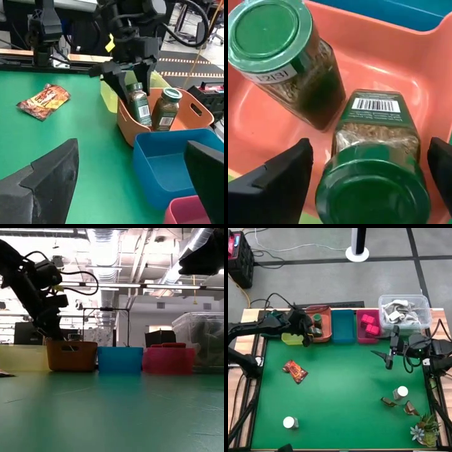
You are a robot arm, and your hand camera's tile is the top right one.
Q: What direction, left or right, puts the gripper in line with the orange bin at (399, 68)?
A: right
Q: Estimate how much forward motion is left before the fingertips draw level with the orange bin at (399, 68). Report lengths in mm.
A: 96 mm
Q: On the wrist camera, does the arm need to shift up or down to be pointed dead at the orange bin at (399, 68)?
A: up
